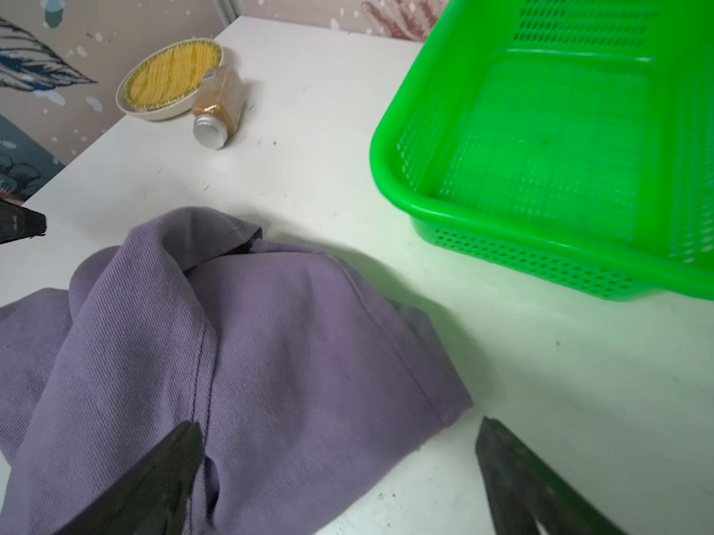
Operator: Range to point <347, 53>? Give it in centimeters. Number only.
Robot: 48.7
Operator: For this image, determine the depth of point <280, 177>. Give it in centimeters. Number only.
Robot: 38.0
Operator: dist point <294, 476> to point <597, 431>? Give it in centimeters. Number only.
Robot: 21.1
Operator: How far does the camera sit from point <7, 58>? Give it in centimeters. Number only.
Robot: 41.3
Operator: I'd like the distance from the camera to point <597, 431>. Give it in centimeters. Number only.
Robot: 22.2
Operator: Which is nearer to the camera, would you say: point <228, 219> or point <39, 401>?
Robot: point <39, 401>
